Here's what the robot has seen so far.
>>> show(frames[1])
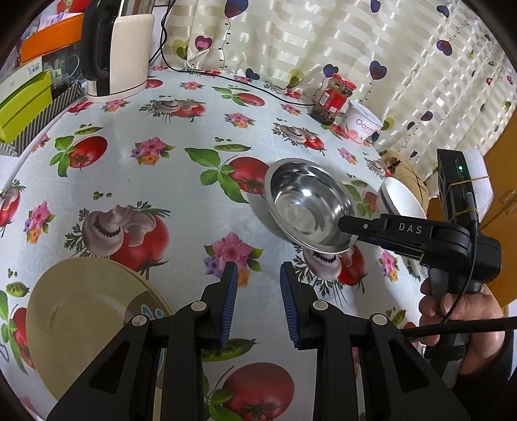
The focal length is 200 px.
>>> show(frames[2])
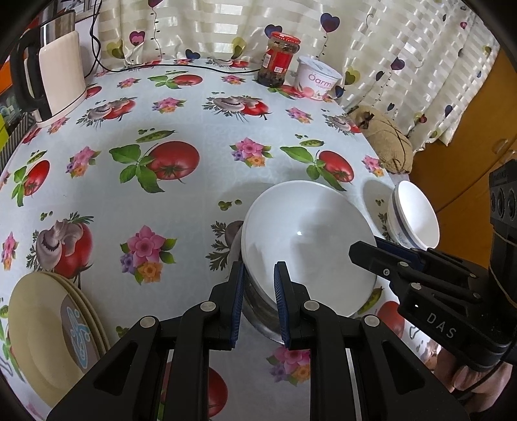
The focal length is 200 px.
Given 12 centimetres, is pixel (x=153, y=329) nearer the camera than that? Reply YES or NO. YES
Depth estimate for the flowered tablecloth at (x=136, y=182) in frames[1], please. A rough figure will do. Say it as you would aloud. Twenty centimetres
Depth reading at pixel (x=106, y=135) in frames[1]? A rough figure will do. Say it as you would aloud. Twenty-one centimetres
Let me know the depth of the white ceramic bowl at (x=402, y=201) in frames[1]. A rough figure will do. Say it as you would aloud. Twenty-seven centimetres
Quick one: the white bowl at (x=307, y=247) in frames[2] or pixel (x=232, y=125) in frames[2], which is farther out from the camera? Pixel (x=232, y=125) in frames[2]
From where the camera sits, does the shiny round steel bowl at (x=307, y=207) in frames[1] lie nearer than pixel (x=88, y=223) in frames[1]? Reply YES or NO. NO
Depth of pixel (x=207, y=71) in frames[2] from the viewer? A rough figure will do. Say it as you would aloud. Thirty-seven centimetres
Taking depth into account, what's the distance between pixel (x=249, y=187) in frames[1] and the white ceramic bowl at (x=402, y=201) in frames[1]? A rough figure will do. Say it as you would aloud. Twenty-six centimetres
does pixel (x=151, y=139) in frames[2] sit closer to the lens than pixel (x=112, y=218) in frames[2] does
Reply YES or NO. NO
